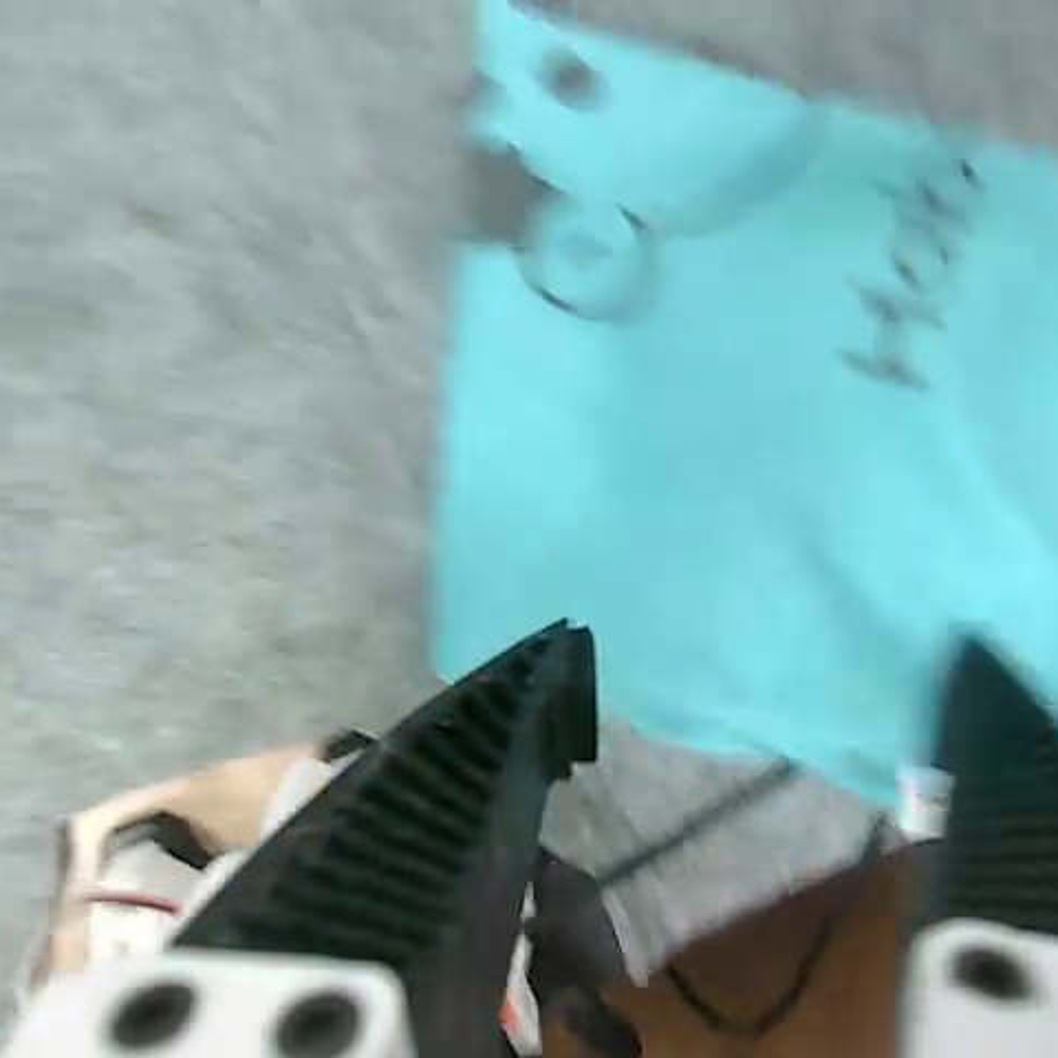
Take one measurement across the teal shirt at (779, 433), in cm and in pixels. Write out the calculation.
Real size ≈ 15.6 cm
Edge pixels: (692, 745), (869, 113)
Size in the image = √((869 - 692)² + (745 - 113)²) = 656 px
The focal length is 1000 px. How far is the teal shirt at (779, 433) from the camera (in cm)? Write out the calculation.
Distance = focal length × real size / size in the image = 1000 × 15.6 / 656 = 23.8 cm
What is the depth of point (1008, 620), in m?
0.256
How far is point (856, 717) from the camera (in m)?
0.256
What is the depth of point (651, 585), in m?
0.244
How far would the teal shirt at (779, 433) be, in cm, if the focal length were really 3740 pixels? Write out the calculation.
Distance = focal length × real size / size in the image = 3740 × 15.6 / 656 = 88.9 cm
